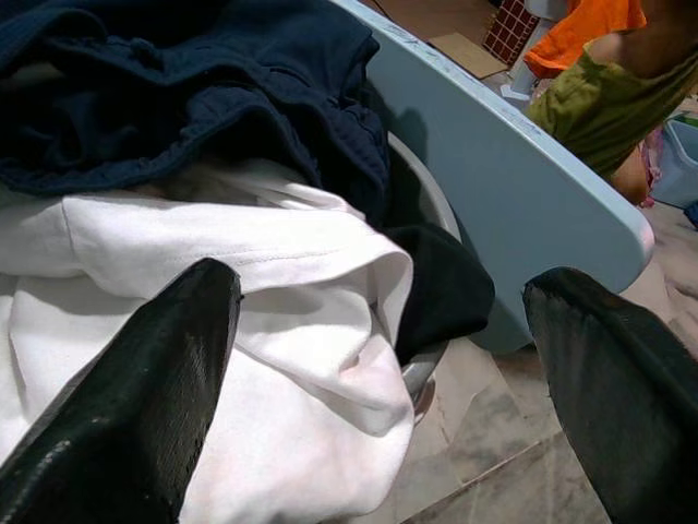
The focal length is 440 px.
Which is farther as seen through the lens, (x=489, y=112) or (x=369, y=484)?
(x=489, y=112)

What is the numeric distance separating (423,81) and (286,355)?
0.27 metres

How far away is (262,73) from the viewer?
0.22 m

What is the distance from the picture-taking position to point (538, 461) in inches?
34.97

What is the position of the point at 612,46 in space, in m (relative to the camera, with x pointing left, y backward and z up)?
(-0.428, -0.711, 0.346)

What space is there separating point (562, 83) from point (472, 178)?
54.3cm

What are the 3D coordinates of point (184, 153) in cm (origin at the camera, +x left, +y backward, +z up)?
(7.1, -18.7, 4.5)

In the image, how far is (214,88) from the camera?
20.1 centimetres

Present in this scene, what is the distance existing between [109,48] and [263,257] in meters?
0.11

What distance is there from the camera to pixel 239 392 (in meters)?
0.18

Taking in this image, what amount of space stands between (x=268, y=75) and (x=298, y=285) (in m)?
0.12

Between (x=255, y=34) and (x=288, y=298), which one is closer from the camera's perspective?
(x=288, y=298)

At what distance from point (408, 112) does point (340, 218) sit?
200 mm

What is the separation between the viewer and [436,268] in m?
0.25

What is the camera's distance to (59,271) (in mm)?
178

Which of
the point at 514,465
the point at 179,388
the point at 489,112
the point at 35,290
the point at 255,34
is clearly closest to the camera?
the point at 179,388

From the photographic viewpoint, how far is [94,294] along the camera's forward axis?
184 millimetres

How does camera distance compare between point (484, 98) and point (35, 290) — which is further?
point (484, 98)

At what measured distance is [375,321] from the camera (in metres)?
0.22

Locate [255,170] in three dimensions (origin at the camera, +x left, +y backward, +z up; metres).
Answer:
(0.048, -0.224, 0.045)

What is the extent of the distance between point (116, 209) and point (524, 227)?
28.3 centimetres

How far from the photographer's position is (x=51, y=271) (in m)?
0.18

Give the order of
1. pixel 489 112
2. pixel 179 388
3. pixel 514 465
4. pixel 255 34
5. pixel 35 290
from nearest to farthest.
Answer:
pixel 179 388, pixel 35 290, pixel 255 34, pixel 489 112, pixel 514 465
